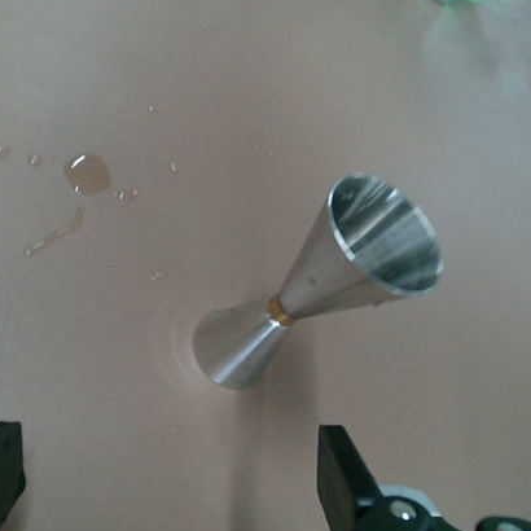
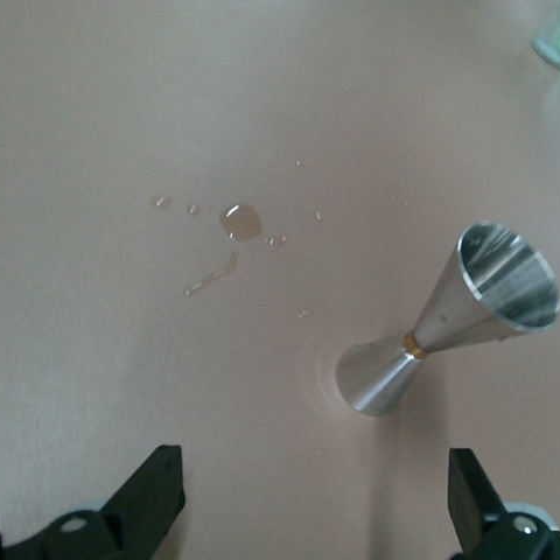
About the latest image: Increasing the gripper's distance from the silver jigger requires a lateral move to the left.
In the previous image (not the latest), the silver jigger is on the right.
